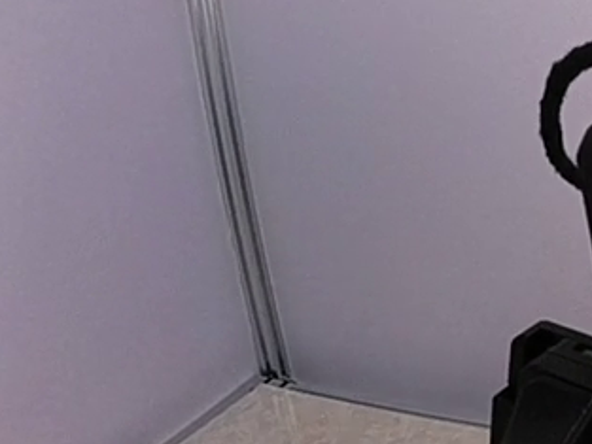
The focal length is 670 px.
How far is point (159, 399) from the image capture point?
2.676 ft

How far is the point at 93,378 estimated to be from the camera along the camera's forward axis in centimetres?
73.7

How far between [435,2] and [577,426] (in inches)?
23.13

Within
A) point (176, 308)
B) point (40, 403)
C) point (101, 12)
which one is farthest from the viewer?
point (176, 308)

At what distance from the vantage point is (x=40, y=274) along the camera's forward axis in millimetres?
684

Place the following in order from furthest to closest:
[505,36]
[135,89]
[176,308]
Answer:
[176,308] > [135,89] > [505,36]

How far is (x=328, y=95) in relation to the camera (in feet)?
2.536

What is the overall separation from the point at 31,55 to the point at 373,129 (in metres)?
0.388

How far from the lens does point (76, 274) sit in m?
0.722

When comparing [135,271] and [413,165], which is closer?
[413,165]

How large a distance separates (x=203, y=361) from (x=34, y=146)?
0.366m

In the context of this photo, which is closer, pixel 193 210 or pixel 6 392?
pixel 6 392

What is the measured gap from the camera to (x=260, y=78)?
2.718 feet

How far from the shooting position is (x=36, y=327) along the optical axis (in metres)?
0.681

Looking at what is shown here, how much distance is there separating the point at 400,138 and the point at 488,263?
6.68 inches

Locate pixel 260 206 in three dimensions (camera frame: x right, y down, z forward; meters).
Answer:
(-0.048, -0.020, 0.895)

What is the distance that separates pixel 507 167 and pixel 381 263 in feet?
0.686

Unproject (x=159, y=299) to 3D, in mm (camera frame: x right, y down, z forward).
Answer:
(-169, 94, 815)

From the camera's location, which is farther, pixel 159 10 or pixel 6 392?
pixel 159 10

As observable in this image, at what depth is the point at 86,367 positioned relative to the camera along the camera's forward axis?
72.9cm

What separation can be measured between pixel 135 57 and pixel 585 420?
0.722 metres

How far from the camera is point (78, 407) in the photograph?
2.365 ft

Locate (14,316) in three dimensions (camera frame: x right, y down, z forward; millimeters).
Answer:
(-298, 96, 659)
